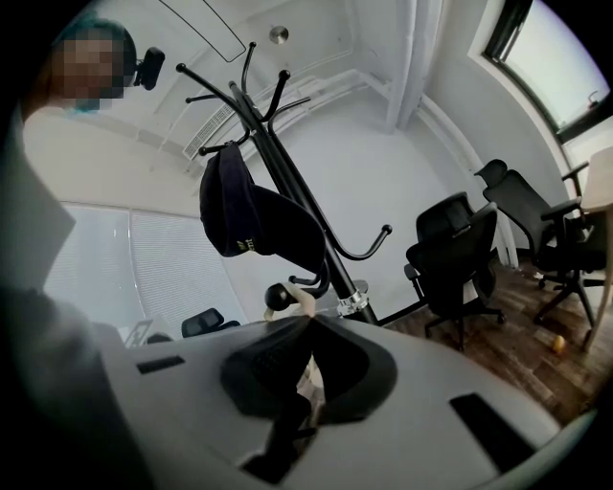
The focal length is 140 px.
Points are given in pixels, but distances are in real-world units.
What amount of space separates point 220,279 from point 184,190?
145.7cm

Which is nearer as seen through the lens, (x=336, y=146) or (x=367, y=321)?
(x=367, y=321)

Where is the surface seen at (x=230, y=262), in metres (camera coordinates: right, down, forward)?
(-1.209, 0.302, 2.018)

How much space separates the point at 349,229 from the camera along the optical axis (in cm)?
153.7

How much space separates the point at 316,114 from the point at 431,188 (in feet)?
5.983

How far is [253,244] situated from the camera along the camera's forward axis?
0.183 m

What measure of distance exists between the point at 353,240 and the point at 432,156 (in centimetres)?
141.8

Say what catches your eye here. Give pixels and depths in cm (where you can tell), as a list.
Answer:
- dark cap (244, 226): 17.2 cm
- umbrella (301, 302)

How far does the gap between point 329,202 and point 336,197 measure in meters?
0.094

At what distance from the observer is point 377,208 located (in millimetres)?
1448

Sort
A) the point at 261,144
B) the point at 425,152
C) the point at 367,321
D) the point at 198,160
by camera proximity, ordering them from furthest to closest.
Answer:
1. the point at 198,160
2. the point at 425,152
3. the point at 261,144
4. the point at 367,321

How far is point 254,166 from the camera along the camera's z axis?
2.000 meters

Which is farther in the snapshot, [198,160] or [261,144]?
[198,160]

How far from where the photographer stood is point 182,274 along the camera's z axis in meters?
1.273

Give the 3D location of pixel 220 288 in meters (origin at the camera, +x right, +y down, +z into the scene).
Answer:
(-1.137, 0.583, 1.625)

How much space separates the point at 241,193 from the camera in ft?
0.550

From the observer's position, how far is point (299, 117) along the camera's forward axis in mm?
1510

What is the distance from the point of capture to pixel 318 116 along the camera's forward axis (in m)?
1.681
